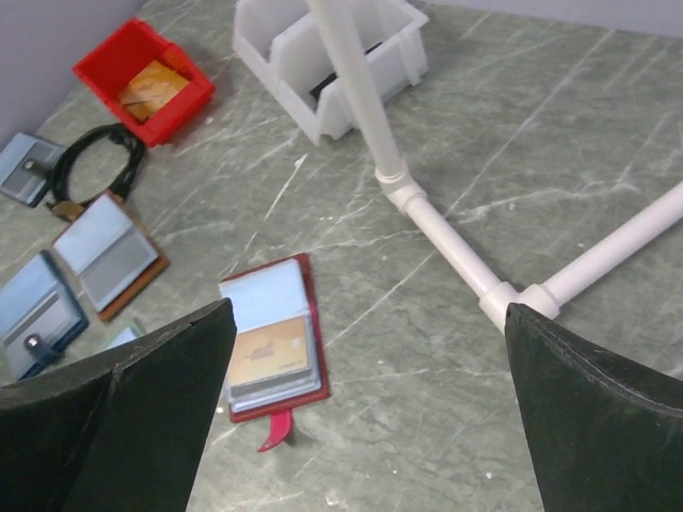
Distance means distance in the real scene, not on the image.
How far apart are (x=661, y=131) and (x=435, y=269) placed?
26.5 centimetres

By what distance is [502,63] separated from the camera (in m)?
0.534

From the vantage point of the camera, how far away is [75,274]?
24.93 inches

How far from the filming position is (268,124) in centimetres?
62.5

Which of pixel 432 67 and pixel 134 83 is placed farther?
pixel 134 83

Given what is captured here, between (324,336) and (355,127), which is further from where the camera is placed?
(355,127)

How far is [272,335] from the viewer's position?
1.561 feet

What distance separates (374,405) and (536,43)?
452 millimetres

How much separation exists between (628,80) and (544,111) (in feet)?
0.303

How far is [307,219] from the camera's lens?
0.537 metres

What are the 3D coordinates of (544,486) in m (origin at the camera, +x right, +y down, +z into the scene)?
(0.050, 0.057, 0.109)

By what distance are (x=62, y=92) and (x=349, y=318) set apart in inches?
27.49

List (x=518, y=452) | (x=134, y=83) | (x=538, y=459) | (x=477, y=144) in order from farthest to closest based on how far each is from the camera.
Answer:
(x=134, y=83) → (x=477, y=144) → (x=518, y=452) → (x=538, y=459)

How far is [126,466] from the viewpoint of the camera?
0.302ft

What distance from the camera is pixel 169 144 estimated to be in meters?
0.676

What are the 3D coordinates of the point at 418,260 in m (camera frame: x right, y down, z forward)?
(0.079, 0.005, 0.467)

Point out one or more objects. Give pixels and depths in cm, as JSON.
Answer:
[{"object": "holder", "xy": [272, 344], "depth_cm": 47.1}]

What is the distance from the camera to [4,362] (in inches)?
24.08
